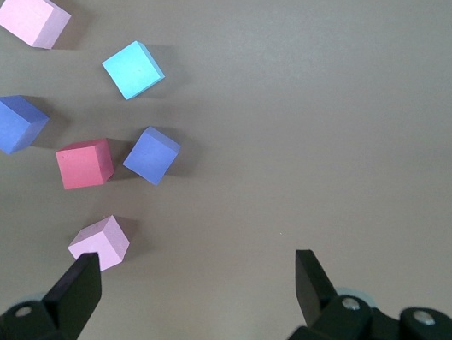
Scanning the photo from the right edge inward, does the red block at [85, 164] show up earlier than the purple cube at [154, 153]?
no
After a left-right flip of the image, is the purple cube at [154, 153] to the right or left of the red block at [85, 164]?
left
